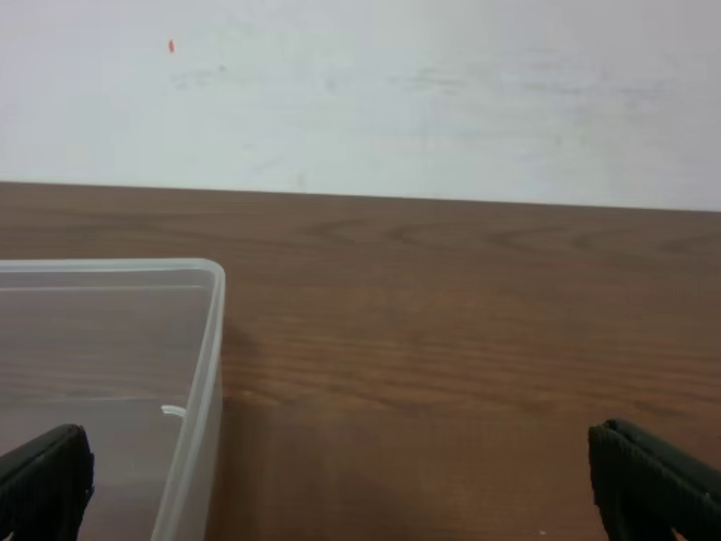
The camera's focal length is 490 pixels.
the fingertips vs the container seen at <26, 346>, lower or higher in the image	lower
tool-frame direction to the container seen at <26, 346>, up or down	down
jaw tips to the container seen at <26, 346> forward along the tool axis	22.2 centimeters
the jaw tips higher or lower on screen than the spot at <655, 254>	lower
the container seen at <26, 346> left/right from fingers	24.3 centimeters to the left
